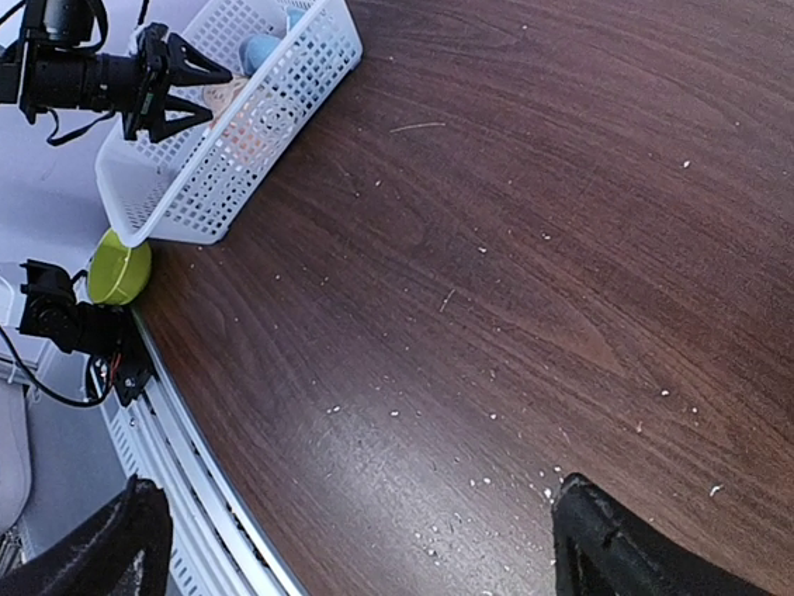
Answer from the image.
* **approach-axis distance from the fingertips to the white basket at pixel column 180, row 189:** 33.3cm.
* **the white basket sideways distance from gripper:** Left: 15.6cm.
